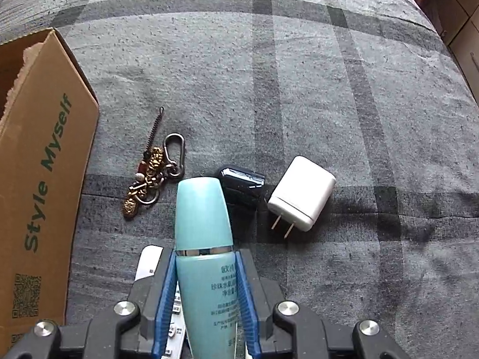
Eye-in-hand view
i need the depth for the keychain near (154, 176)
Use cm. Approx. 24 centimetres
I'd like to know the width of the white charger plug near (301, 192). Use cm. Approx. 4 centimetres
Compute the depth of the open cardboard box near (4, 198) in camera coordinates. Use cm. Approx. 13 centimetres
